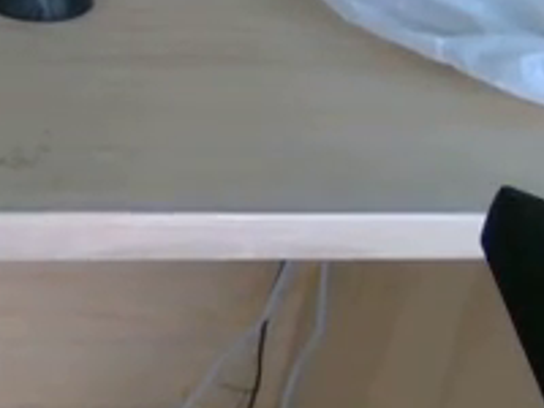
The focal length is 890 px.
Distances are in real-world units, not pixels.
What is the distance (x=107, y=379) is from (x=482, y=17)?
2.238 feet

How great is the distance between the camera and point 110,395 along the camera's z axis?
971 millimetres

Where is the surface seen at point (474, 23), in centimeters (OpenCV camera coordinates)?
(7.8, -7.1, 38.3)

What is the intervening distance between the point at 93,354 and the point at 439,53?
0.636 metres

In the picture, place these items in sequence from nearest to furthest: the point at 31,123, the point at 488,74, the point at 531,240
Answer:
the point at 531,240
the point at 31,123
the point at 488,74

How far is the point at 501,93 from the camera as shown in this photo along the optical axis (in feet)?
1.268

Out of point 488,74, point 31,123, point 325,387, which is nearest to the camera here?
point 31,123

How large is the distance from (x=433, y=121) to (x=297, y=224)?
9.6 cm

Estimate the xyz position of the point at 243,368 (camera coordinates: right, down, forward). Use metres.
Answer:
(-0.030, 0.177, 0.962)

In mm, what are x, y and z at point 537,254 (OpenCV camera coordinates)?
(35, 7, 129)

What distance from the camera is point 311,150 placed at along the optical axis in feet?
1.058

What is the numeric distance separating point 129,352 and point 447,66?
24.19 inches

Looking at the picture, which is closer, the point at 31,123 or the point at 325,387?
the point at 31,123

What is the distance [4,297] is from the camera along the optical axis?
854 mm

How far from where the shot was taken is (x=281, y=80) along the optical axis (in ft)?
1.213

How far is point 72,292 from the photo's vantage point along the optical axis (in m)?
0.869

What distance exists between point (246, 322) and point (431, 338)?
0.914 ft

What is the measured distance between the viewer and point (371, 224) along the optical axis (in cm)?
29.4

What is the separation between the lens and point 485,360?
2.100 feet

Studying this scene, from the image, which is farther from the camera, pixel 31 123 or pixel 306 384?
pixel 306 384

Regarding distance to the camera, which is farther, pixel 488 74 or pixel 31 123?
pixel 488 74

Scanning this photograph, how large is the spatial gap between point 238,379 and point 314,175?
2.276 ft

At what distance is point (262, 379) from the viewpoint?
0.968 metres
